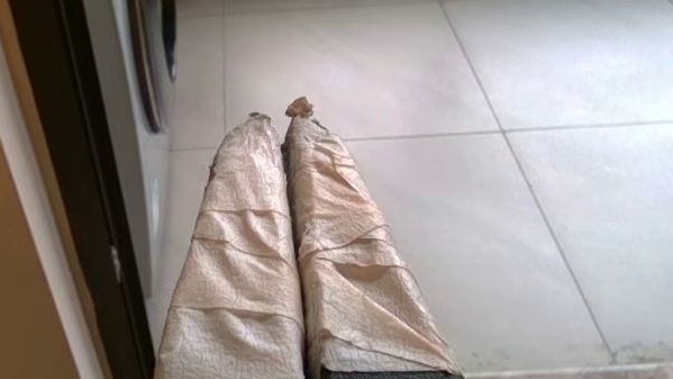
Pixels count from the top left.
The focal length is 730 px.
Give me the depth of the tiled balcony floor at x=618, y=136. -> Its depth is about 1.757 meters.
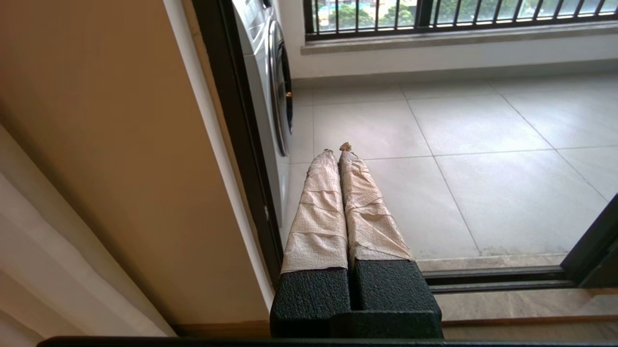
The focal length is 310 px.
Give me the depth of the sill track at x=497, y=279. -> Its depth is about 1.066 meters.
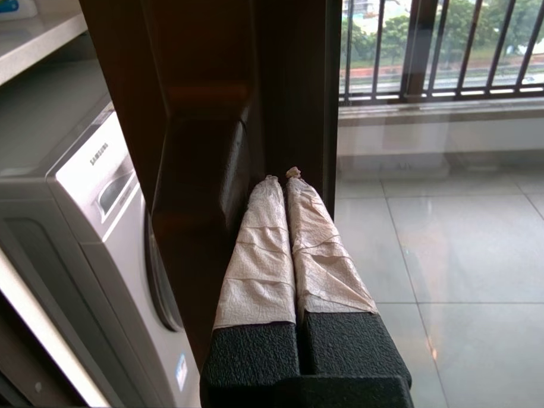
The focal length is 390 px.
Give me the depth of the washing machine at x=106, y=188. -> Its depth is about 0.609 meters.
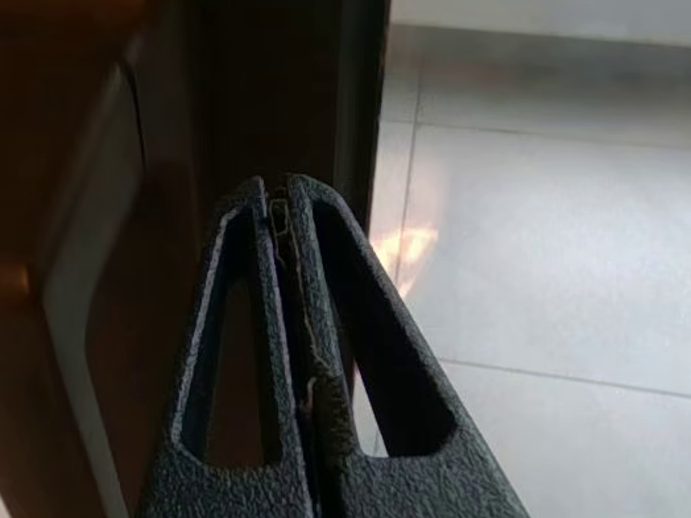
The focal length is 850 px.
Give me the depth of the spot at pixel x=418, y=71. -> Its depth is about 2.064 meters.
